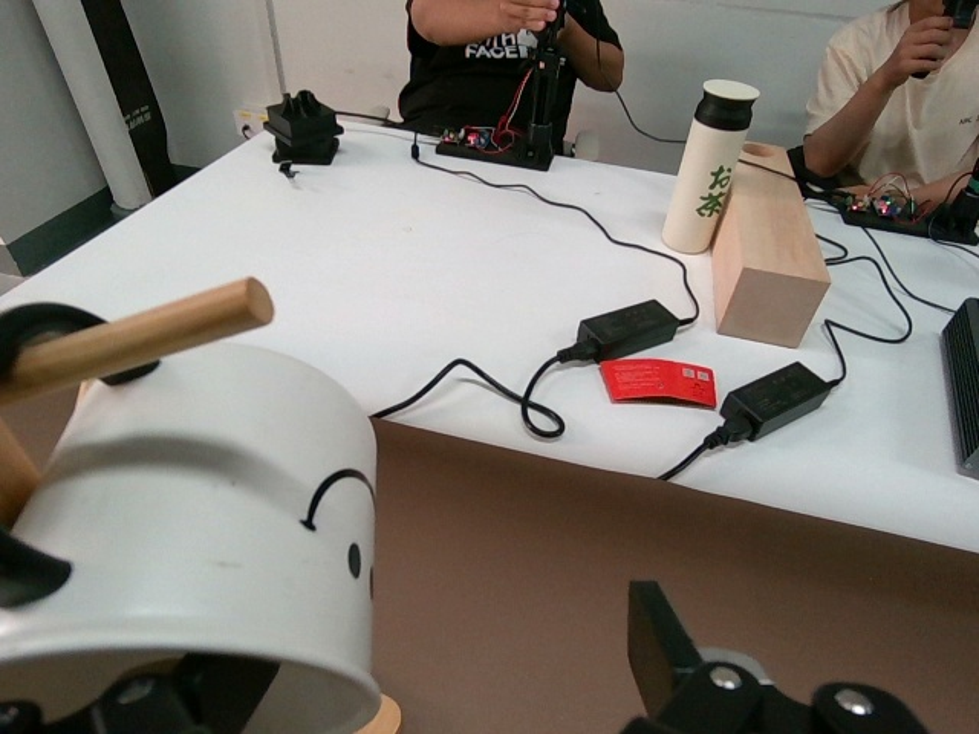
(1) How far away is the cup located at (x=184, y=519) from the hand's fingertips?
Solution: 7.5 centimetres
